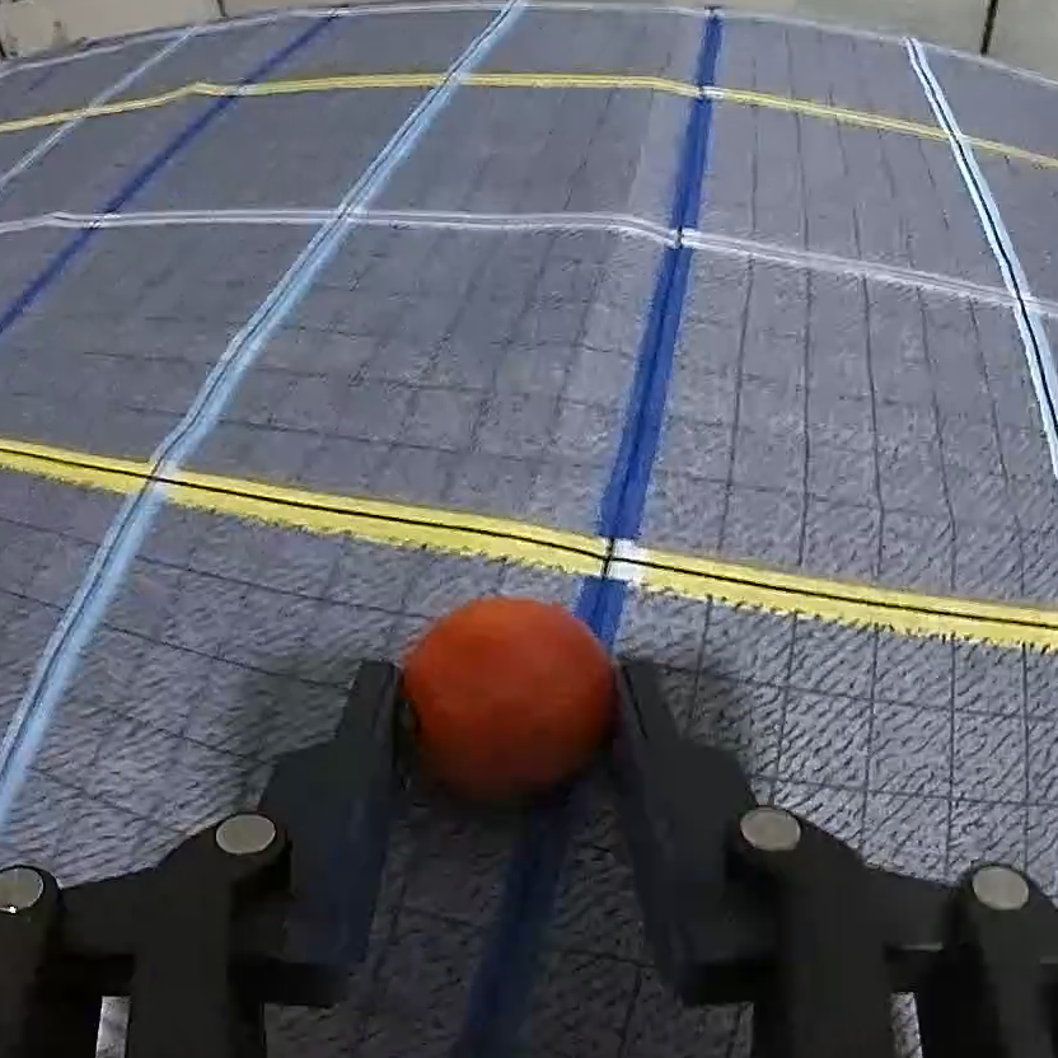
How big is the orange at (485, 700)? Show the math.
Real size ≈ 2.9 cm
Edges: (414, 716), (612, 674)
Apparent size = sqrt((612 - 414)^2 + (716 - 674)^2) = 202 px
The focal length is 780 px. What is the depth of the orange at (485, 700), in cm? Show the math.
Depth = focal length * real size / apparent size = 780 * 2.9 / 202 = 11.2 cm
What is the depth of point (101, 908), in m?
0.066
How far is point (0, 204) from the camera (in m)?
0.284
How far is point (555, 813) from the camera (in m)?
0.118
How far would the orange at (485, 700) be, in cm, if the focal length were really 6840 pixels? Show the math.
Depth = focal length * real size / apparent size = 6840 * 2.9 / 202 = 98.2 cm
